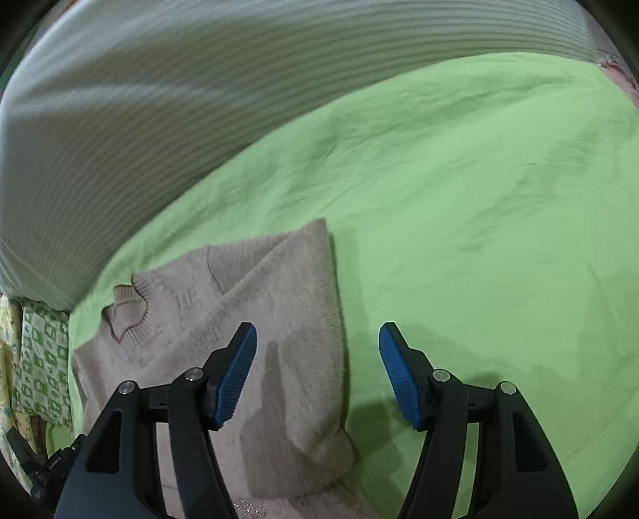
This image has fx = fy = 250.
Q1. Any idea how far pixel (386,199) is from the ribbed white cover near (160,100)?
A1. 21.9 centimeters

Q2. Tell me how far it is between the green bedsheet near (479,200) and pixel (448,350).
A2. 11.5 centimeters

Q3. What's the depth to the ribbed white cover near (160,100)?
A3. 14.9 centimeters

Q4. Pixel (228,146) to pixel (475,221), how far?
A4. 23.5 centimeters

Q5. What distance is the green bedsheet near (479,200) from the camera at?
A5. 15.6 centimeters

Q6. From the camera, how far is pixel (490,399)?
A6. 6.7 centimeters

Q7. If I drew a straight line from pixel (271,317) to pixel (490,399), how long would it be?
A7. 14.4 centimeters

